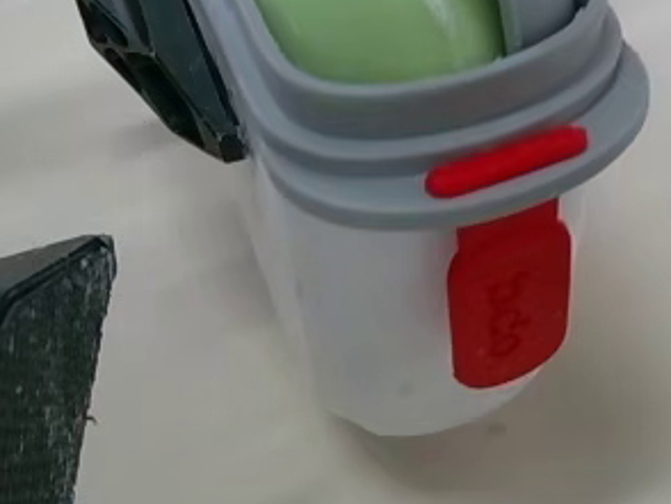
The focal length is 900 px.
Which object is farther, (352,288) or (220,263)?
(220,263)

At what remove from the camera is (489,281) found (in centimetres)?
10.6

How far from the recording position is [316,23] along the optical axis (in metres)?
0.101

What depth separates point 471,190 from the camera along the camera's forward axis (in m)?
0.094

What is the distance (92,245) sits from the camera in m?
0.101

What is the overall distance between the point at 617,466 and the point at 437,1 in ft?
0.271

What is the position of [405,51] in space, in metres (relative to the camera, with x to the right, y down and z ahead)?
(0.008, -0.022, 0.097)

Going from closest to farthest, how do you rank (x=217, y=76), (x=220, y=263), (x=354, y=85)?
(x=354, y=85) < (x=217, y=76) < (x=220, y=263)

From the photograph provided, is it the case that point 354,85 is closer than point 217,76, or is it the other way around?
point 354,85

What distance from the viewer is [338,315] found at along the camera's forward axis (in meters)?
0.116

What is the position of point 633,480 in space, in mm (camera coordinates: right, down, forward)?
(46, 35, 140)

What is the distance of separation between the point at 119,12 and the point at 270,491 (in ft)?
0.263

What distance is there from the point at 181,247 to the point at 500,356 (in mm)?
86

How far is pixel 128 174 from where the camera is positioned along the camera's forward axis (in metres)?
0.203

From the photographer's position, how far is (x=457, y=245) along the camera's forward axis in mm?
101

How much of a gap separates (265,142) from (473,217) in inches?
0.98

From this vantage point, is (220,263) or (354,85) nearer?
(354,85)

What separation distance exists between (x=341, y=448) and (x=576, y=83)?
80 mm

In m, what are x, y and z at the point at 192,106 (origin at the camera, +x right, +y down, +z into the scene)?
(-0.021, -0.022, 0.131)

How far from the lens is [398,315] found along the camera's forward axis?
4.39 inches

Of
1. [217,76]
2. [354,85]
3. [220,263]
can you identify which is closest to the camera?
[354,85]

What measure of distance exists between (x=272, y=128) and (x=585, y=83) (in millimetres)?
34

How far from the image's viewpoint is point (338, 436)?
15.3 centimetres
